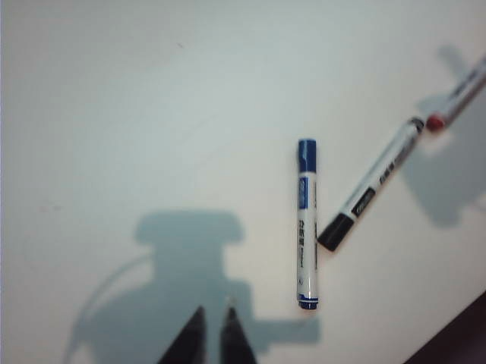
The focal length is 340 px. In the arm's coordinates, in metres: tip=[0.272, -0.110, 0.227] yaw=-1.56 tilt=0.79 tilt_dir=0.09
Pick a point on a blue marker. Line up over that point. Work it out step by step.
Blue marker: pixel (307, 299)
Going straight down, the gripper lands at: (254, 295)
Offset right in the picture ≈ 0.043 m
Offset up in the picture ≈ -0.001 m
Picture right, in the arm's axes = (cos(yaw), sin(yaw)) = (cos(-1.56), sin(-1.56)) = (0.011, -1.000)
Picture up, in the arm's axes = (-sin(yaw), cos(yaw)) = (1.000, 0.011)
Move = offset right · picture right + offset up · picture up = 0.043 · (0.011, -1.000) + (-0.001) · (1.000, 0.011) = (-0.001, -0.043) m
Target = tip + move = (0.272, -0.110) + (-0.001, -0.043) = (0.271, -0.153) m
Length of the move = √((-0.001)² + (-0.043)²) = 0.043 m
Lined up before the move (within 0.02 m)? 0.043 ≥ 0.02, so no
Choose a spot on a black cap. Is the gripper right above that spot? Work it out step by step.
Black cap: pixel (336, 230)
Going straight down, the gripper lands at: (254, 295)
Offset right in the picture ≈ 0.069 m
Offset up in the picture ≈ 0.053 m
Picture right, in the arm's axes = (cos(yaw), sin(yaw)) = (cos(-1.56), sin(-1.56)) = (0.011, -1.000)
Picture up, in the arm's axes = (-sin(yaw), cos(yaw)) = (1.000, 0.011)
Move = offset right · picture right + offset up · picture up = 0.069 · (0.011, -1.000) + 0.053 · (1.000, 0.011) = (0.054, -0.068) m
Target = tip + move = (0.272, -0.110) + (0.054, -0.068) = (0.326, -0.178) m
Length of the move = √(0.054² + (-0.068)²) = 0.087 m
Lined up (within 0.02 m)? 0.087 ≥ 0.02, so no
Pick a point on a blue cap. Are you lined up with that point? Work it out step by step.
Blue cap: pixel (306, 144)
Going straight down, the gripper lands at: (254, 295)
Offset right in the picture ≈ 0.044 m
Offset up in the picture ≈ 0.129 m
Picture right, in the arm's axes = (cos(yaw), sin(yaw)) = (cos(-1.56), sin(-1.56)) = (0.011, -1.000)
Picture up, in the arm's axes = (-sin(yaw), cos(yaw)) = (1.000, 0.011)
Move = offset right · picture right + offset up · picture up = 0.044 · (0.011, -1.000) + 0.129 · (1.000, 0.011) = (0.129, -0.043) m
Target = tip + move = (0.272, -0.110) + (0.129, -0.043) = (0.401, -0.153) m
Length of the move = √(0.129² + (-0.043)²) = 0.136 m
Lined up (within 0.02 m)? 0.136 ≥ 0.02, so no
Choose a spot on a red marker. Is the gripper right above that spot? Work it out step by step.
Red marker: pixel (465, 92)
Going straight down, the gripper lands at: (254, 295)
Offset right in the picture ≈ 0.189 m
Offset up in the picture ≈ 0.182 m
Picture right, in the arm's axes = (cos(yaw), sin(yaw)) = (cos(-1.56), sin(-1.56)) = (0.011, -1.000)
Picture up, in the arm's axes = (-sin(yaw), cos(yaw)) = (1.000, 0.011)
Move = offset right · picture right + offset up · picture up = 0.189 · (0.011, -1.000) + 0.182 · (1.000, 0.011) = (0.184, -0.187) m
Target = tip + move = (0.272, -0.110) + (0.184, -0.187) = (0.456, -0.297) m
Length of the move = √(0.184² + (-0.187)²) = 0.262 m
Lined up (within 0.02 m)? 0.262 ≥ 0.02, so no
